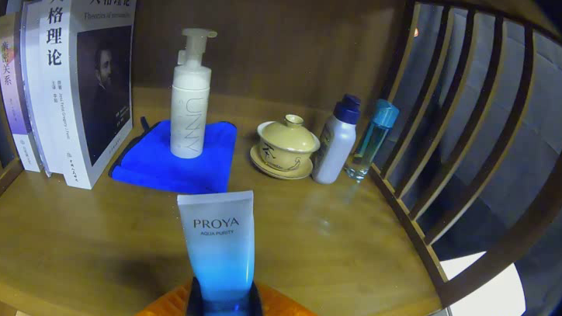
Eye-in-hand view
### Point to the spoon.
Not in the image

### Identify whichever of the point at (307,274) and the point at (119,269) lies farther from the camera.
The point at (307,274)

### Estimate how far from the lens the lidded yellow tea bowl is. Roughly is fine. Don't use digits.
Two hundred ninety-nine millimetres

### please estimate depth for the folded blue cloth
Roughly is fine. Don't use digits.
Two hundred seventy-seven millimetres

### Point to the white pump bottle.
(191,101)

